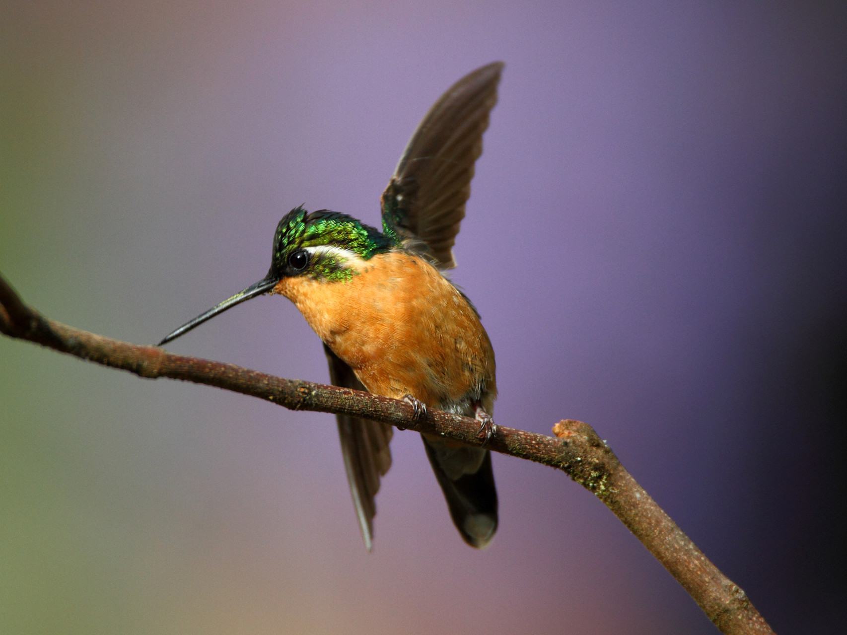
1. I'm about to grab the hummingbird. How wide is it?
0.055 m
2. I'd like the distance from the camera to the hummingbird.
0.146 m
